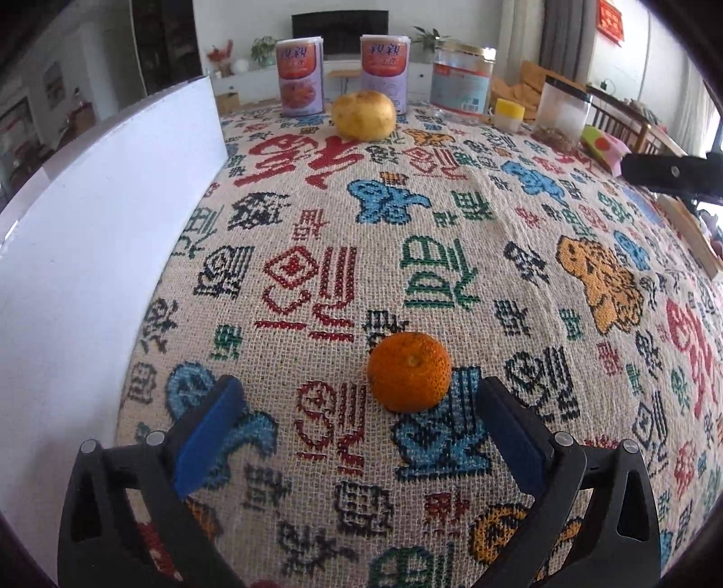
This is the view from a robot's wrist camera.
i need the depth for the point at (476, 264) Close to 150 millimetres.
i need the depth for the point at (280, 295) Close to 138 millimetres.
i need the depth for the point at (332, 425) Close to 101 millimetres.
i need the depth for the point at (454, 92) Close to 278 millimetres.
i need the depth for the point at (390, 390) Close to 93 millimetres.
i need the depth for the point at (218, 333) Close to 124 millimetres.
